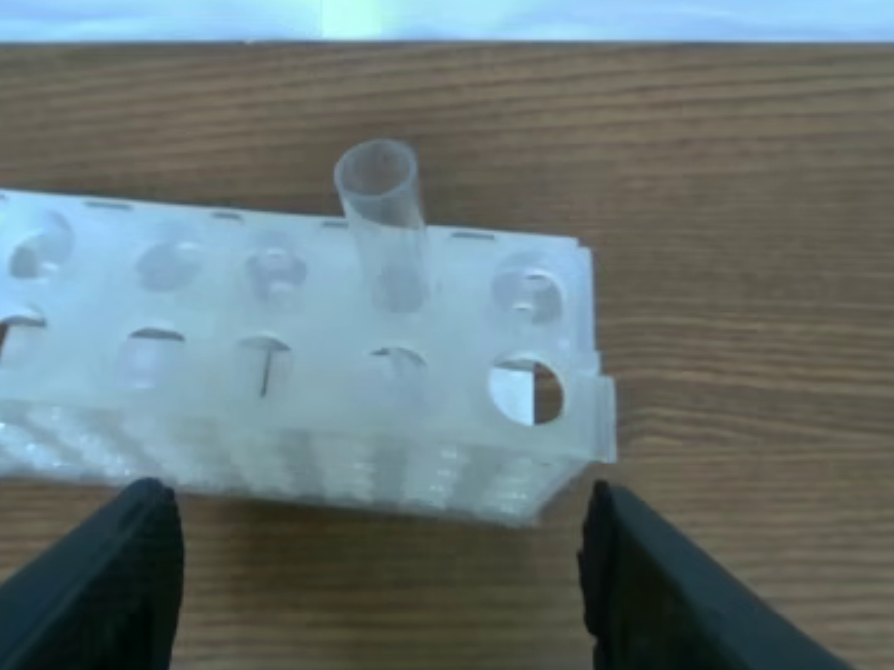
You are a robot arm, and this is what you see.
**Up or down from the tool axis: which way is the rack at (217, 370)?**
Down.

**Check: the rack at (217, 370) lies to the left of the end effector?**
Yes.

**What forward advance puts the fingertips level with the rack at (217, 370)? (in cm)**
7.6 centimetres.

